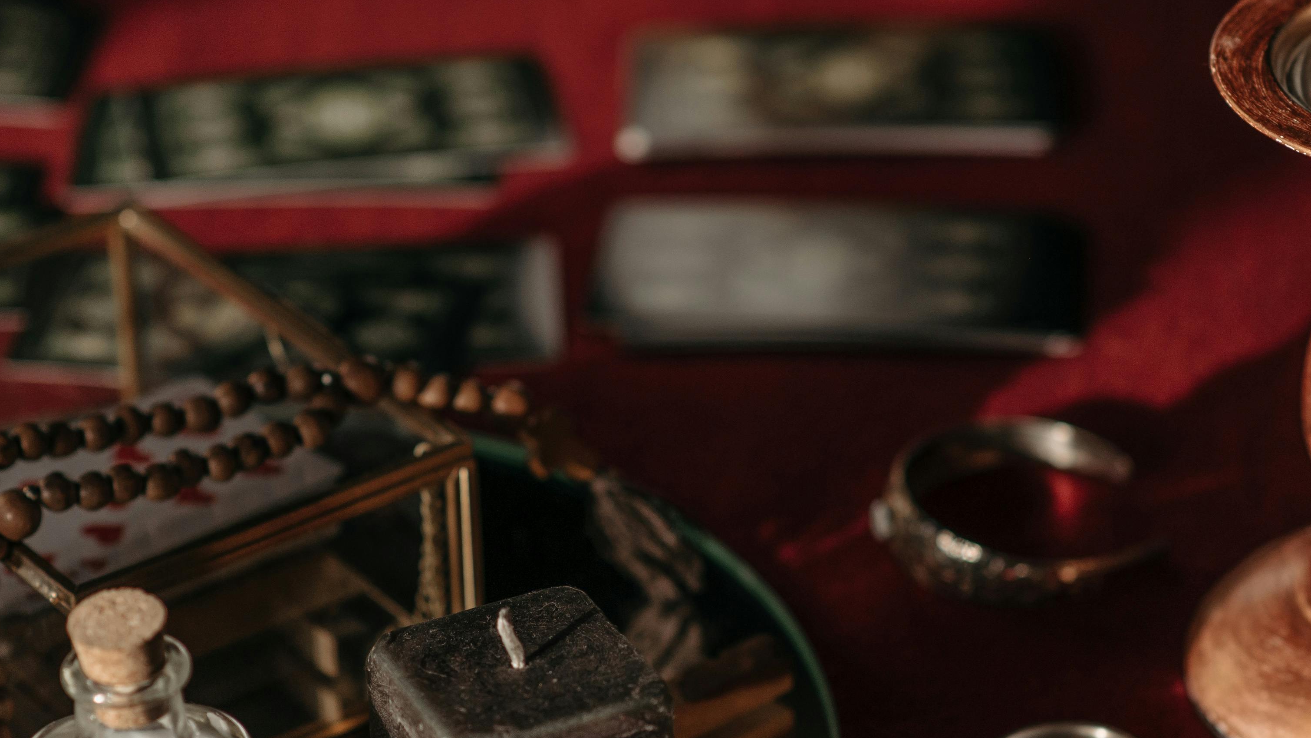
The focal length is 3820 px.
Any idea how far the tarot card at 327,289 is from the wooden mala bead necklace at 54,491?
=> roughly 0.206 m
Relative to the camera, is the tarot card at 327,289 farther off than the wooden mala bead necklace at 54,491?
=> yes
For this photo, is the engraved silver bangle at 974,555 or the point at 754,41 closer to the camera?
=> the engraved silver bangle at 974,555
Give an estimate of the distance between the engraved silver bangle at 974,555 and the point at 636,561.
=> roughly 0.068 m
How far away from the viewer does the point at 636,561 sit?
=> roughly 0.766 m
